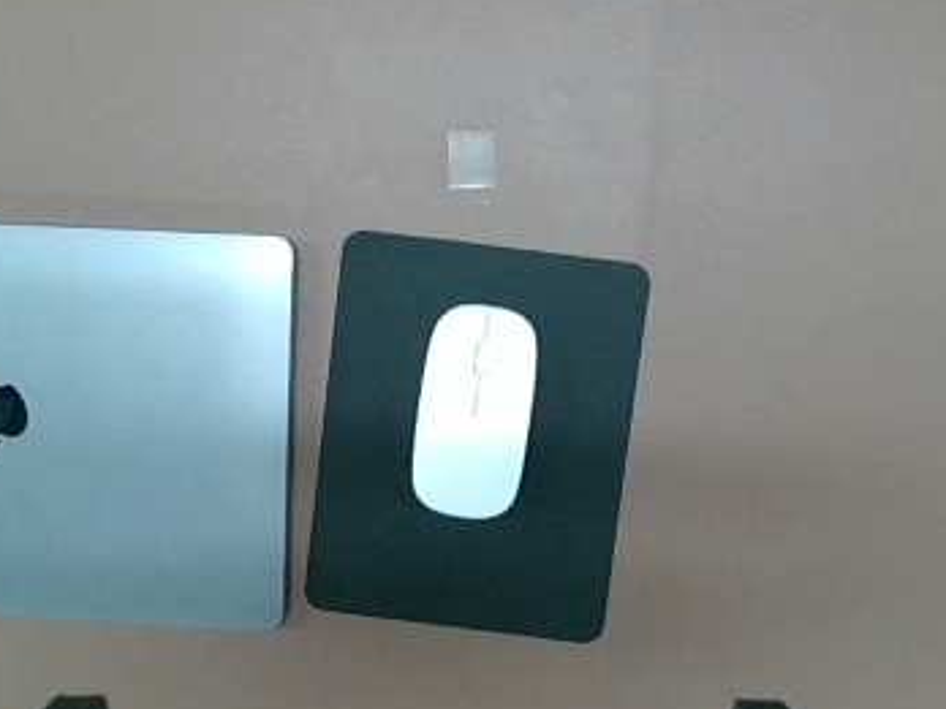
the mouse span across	58 millimetres.
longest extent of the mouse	116 millimetres.
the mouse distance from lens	562 millimetres.
